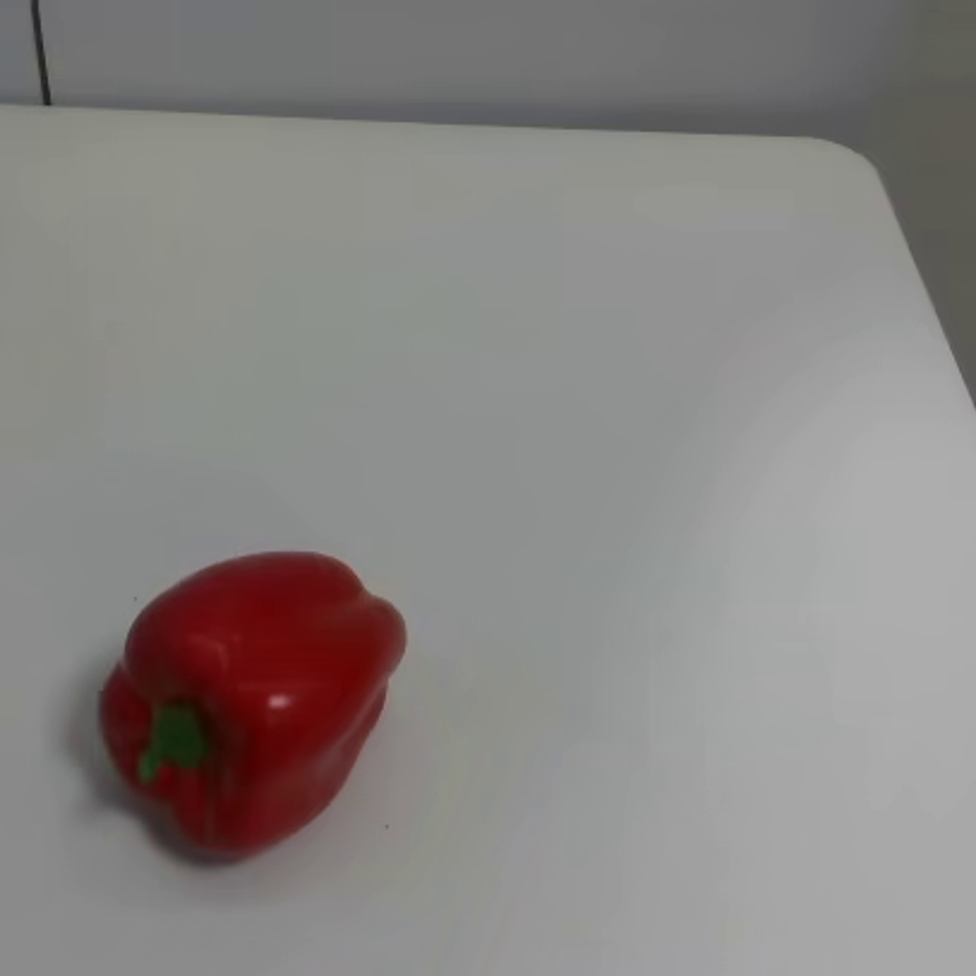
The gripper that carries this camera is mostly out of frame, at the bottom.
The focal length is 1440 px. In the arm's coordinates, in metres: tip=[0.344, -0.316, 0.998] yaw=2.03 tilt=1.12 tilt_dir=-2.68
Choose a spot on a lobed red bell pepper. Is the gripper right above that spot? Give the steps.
Lobed red bell pepper: at (255, 699)
Going straight down, the gripper lands: below the image
Offset right in the image ≈ -0.045 m
Offset up in the image ≈ 0.169 m
Image right, in the arm's axes = (cos(yaw), sin(yaw)) = (cos(2.03), sin(2.03)) = (-0.443, 0.896)
Image up, in the arm's axes = (-sin(yaw), cos(yaw)) = (-0.896, -0.443)
Move = offset right · image right + offset up · image up = -0.045 · (-0.443, 0.896) + 0.169 · (-0.896, -0.443) = (-0.131, -0.115) m
Goal = tip + move = (0.344, -0.316) + (-0.131, -0.115) = (0.213, -0.431) m
Distance to move = √((-0.131)² + (-0.115)²) = 0.174 m
Lined up (within 0.02 m)? 0.174 ≥ 0.02, so no
